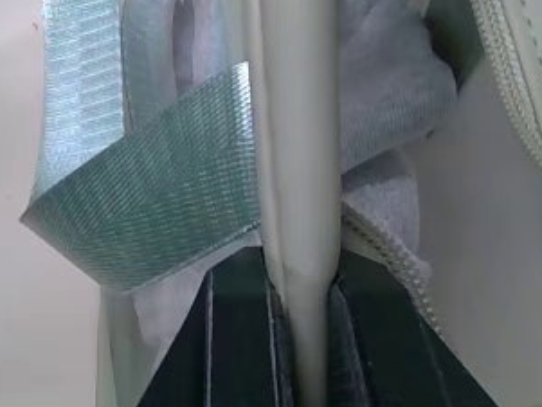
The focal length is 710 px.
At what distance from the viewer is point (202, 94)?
0.310ft

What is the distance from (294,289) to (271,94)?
23 millimetres

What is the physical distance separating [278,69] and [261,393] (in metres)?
0.038

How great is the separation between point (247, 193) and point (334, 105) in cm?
1.7

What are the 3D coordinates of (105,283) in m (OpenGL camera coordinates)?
(-0.032, -0.015, -0.135)

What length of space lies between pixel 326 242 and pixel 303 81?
0.019 metres

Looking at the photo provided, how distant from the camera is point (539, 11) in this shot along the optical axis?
9.6cm

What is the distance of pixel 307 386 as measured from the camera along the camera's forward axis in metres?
0.076

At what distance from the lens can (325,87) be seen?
8.3 centimetres

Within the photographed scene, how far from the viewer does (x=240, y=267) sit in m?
0.080

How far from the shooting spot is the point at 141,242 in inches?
4.68

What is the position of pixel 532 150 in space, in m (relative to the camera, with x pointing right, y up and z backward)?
(0.033, 0.007, -0.091)

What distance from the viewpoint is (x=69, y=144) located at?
0.491ft

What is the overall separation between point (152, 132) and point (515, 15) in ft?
0.174

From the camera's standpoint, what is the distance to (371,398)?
0.065 metres

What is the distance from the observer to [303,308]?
3.02 inches

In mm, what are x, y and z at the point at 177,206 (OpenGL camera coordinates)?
(-14, 0, -107)

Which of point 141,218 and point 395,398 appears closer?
point 395,398
